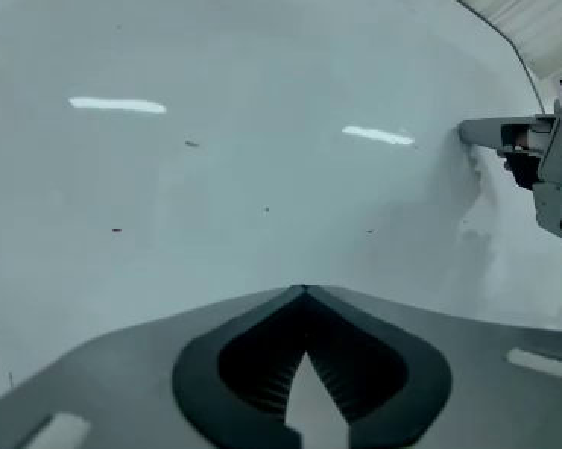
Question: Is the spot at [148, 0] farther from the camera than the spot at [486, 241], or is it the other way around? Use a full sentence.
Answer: As for the spot at [148, 0] and the spot at [486, 241], the farther away is the spot at [486, 241].

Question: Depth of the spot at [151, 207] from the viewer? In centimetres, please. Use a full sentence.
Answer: From where the picture was taken, the spot at [151, 207] is about 13.2 cm away.

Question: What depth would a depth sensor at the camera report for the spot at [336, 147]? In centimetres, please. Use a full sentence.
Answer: The distance between the camera and the spot at [336, 147] comes out to 16.5 cm.

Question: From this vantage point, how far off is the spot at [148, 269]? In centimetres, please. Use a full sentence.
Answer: Relative to the camera, the spot at [148, 269] sits at a depth of 13.0 cm.

